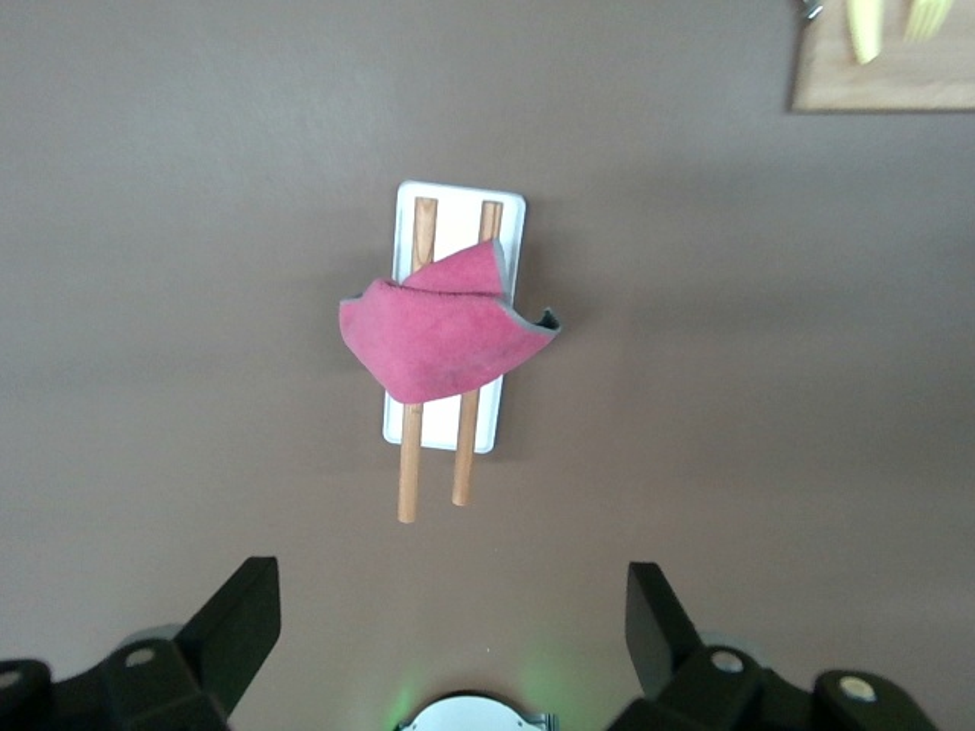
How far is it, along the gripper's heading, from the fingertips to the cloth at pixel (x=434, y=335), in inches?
9.0
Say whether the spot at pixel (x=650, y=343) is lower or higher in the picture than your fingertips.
higher
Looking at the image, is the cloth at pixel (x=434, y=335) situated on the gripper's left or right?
left
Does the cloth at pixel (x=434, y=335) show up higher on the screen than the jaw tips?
yes
